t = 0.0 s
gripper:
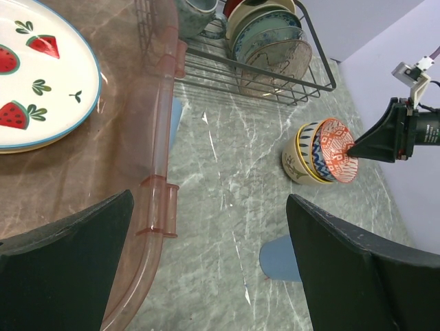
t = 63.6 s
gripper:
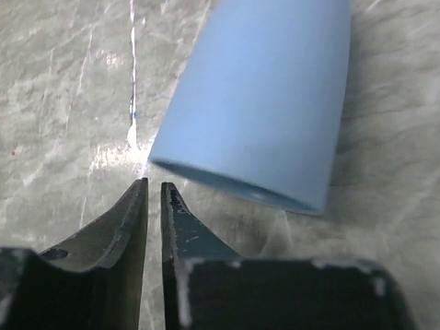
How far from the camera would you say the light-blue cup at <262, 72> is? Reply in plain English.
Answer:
The camera depth at the light-blue cup at <262, 72> is 13.0 cm.
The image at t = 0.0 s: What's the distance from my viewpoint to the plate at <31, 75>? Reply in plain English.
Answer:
The camera's distance to the plate at <31, 75> comes out to 30.3 cm.
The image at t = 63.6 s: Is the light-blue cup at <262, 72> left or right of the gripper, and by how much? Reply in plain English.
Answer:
The sideways correction needed to align the end effector with the light-blue cup at <262, 72> is 3.9 cm to the right.
